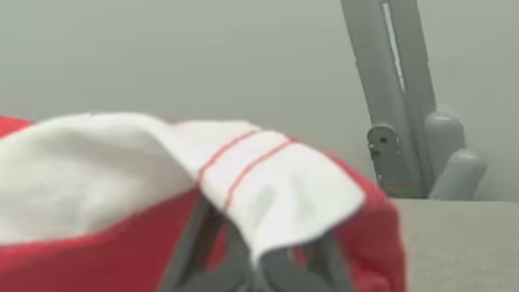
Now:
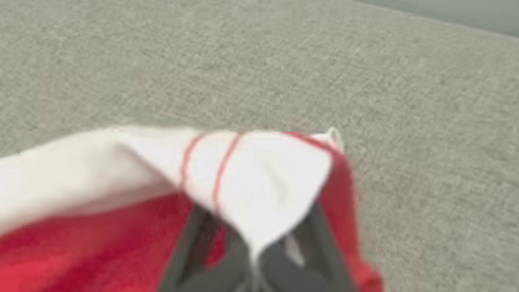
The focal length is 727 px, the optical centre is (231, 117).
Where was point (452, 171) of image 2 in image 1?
hidden
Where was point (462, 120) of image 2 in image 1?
hidden
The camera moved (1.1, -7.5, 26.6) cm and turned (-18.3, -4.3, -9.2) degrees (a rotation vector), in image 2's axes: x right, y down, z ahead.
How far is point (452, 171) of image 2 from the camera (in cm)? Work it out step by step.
Same point in image 1: hidden, so can't triangulate
Estimated depth: about 19.5 cm
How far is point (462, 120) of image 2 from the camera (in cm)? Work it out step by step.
Same point in image 1: hidden, so can't triangulate
Estimated depth: about 21.0 cm
